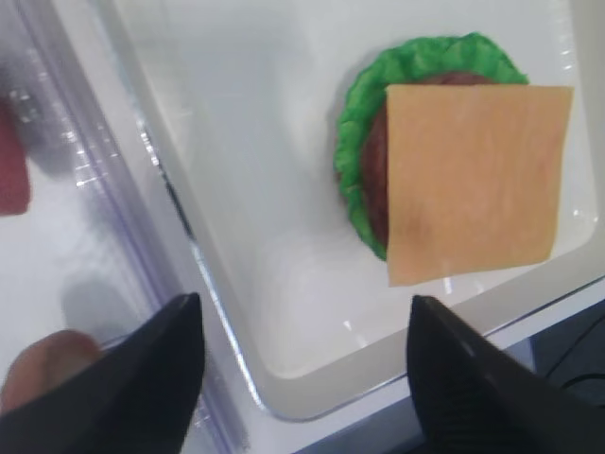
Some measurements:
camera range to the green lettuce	8.3 inches.
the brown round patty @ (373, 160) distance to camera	7.9 inches.
